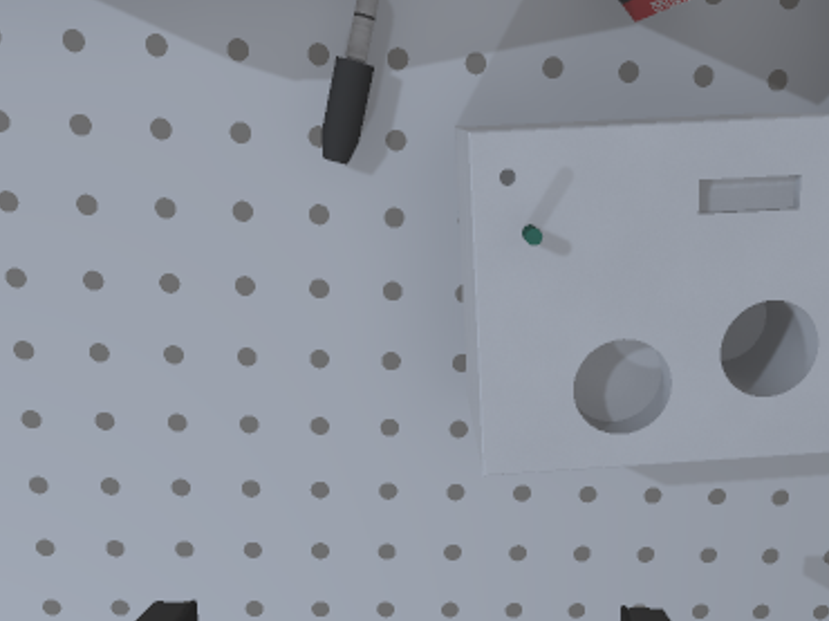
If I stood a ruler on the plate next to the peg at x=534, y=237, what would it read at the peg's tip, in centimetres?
0.8 cm.
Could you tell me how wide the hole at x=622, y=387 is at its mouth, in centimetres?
2.7 cm.
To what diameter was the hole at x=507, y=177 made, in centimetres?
0.4 cm.
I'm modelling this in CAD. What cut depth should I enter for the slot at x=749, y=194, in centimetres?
0.4 cm.
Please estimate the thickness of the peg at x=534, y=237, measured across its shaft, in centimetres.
0.4 cm.
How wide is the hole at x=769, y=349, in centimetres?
2.7 cm.
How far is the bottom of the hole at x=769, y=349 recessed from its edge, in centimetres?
3.6 cm.
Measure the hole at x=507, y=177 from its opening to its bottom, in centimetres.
0.4 cm.
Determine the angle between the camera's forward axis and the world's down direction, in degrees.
12 degrees.
